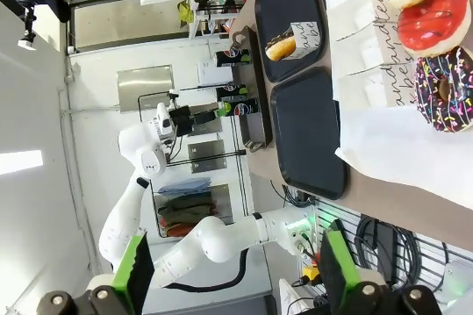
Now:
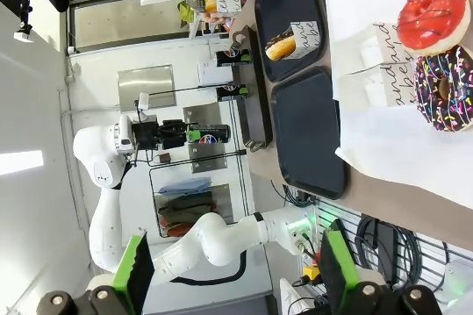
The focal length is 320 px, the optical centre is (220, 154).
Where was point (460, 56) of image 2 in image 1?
[460, 57]
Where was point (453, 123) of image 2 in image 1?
[453, 123]
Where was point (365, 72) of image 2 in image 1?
[365, 72]
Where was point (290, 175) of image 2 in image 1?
[290, 175]
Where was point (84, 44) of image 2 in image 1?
[84, 44]
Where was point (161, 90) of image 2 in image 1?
[161, 90]
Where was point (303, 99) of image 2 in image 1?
[303, 99]
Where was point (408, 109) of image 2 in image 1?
[408, 109]
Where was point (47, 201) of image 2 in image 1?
[47, 201]
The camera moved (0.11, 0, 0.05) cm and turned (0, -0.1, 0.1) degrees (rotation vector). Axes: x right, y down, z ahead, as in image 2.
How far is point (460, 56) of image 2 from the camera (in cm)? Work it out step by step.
Match in image 1: (460, 57)
Lens distortion: too large to triangulate
Depth by eye ≈ 21.5 cm
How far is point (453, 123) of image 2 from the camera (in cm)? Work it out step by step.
Match in image 1: (453, 123)
Lens distortion: too large to triangulate
Depth by eye ≈ 24.4 cm
